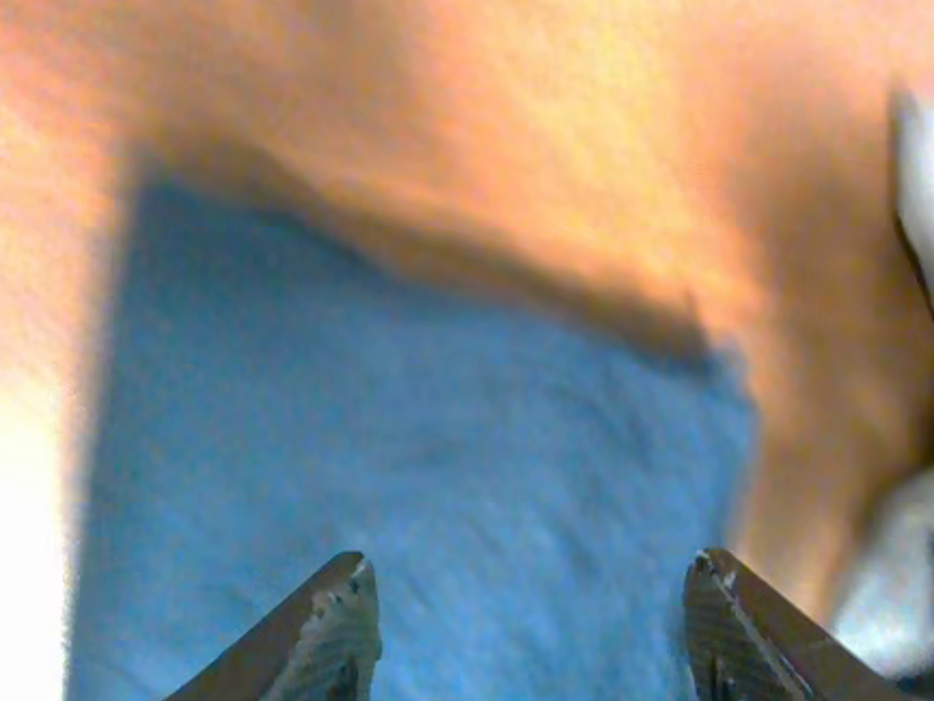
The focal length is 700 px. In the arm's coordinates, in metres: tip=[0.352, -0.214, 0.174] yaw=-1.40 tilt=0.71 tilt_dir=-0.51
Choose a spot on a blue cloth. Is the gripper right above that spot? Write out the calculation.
Blue cloth: at (348, 410)
Where the gripper would land: (294, 463)
Error right in the picture ~ 0.019 m
Error up in the picture ~ 0.019 m
Picture right, in the arm's axes = (cos(yaw), sin(yaw)) = (cos(-1.40), sin(-1.40)) = (0.170, -0.985)
Picture up, in the arm's axes = (-sin(yaw), cos(yaw)) = (0.985, 0.170)
Move = error right * picture right + error up * picture up = 0.019 * (0.170, -0.985) + 0.019 * (0.985, 0.170) = (0.022, -0.015) m
Target = tip + move = (0.352, -0.214) + (0.022, -0.015) = (0.374, -0.229) m
Length of the move = sqrt(0.022**2 + (-0.015)**2) = 0.027 m
Lined up (within 0.02 m)? 0.027 >= 0.02, so no
